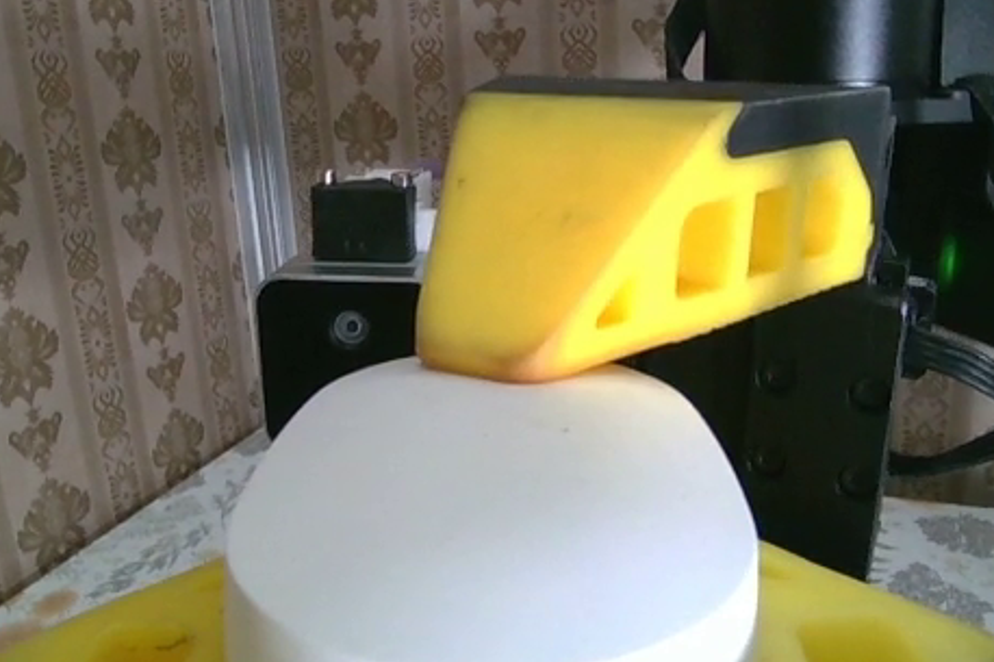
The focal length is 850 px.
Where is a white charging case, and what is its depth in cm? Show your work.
Position in the image: (491, 587)
Opposite edges: (228, 576), (756, 576)
Size in pixels = 756 - 228 = 528 px
Real size ≈ 3.8 cm
Depth = focal length · real size / size in pixels = 850 · 3.8 / 528 = 6.1 cm
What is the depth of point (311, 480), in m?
0.072
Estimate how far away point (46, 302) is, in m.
0.639
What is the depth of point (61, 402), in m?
0.654
